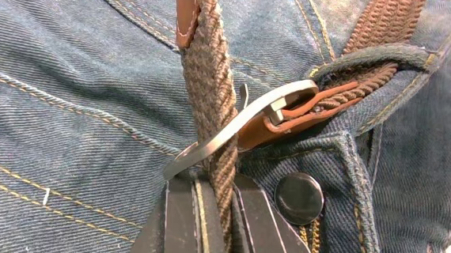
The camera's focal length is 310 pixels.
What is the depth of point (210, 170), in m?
0.075
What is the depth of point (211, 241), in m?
0.062
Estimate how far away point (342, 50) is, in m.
0.138
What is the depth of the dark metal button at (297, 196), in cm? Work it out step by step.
Actual span ≈ 1.5 cm
Edges: (280, 179), (317, 216)
Apparent span = √((317 - 280)² + (216 - 179)²) = 52 px
Depth = focal length × actual span / apparent span = 310 × 1.5 / 52 = 8.9 cm
